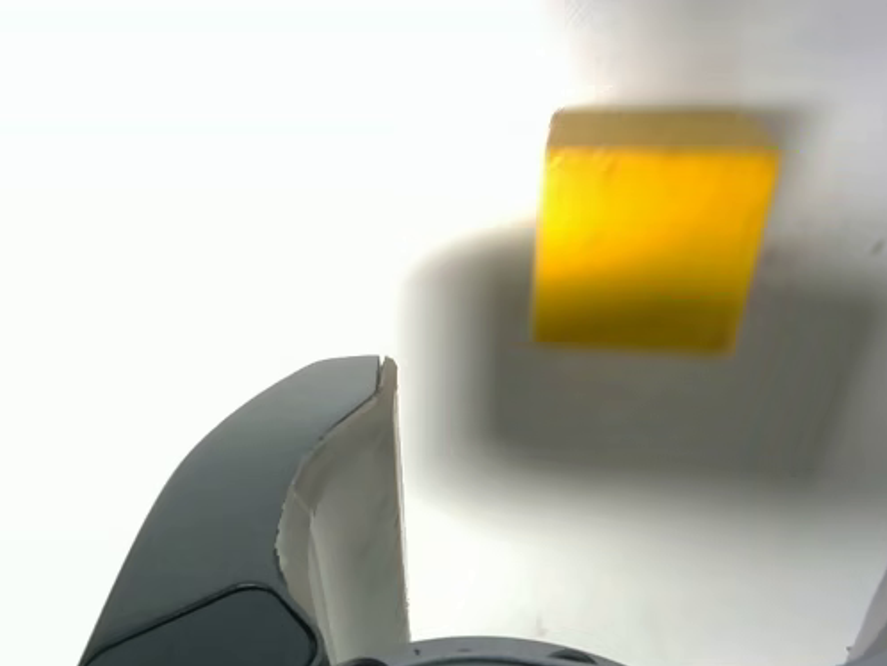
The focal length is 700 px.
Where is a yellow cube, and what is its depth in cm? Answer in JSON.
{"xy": [656, 196], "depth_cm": 12.7}
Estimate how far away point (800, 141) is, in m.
0.150
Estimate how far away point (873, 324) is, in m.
0.168
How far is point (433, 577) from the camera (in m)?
0.251
